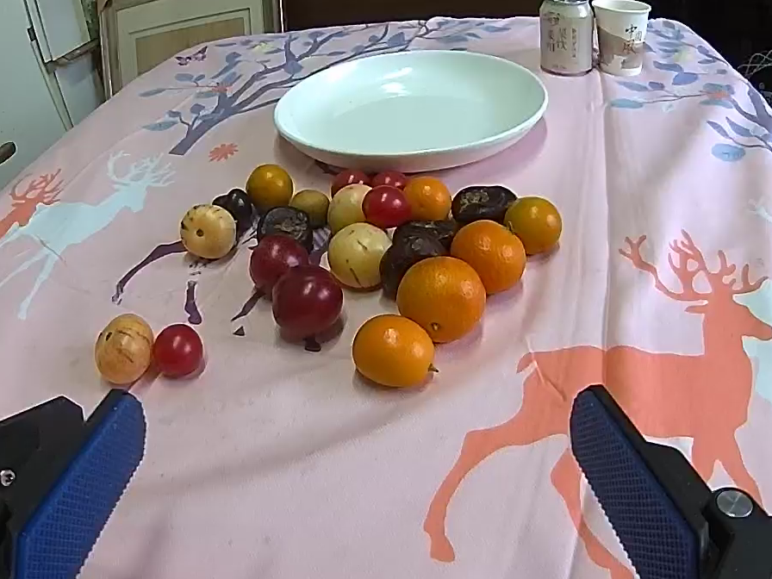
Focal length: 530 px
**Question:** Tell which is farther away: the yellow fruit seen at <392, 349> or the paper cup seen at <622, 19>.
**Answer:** the paper cup

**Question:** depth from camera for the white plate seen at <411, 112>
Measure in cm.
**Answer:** around 52.1 centimeters

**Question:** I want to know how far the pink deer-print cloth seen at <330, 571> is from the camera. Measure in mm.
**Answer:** around 189 millimeters

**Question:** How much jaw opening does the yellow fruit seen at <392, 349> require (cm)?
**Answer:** around 4.1 centimeters

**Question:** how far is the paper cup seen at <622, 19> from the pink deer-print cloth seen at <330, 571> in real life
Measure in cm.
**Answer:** around 59.4 centimeters

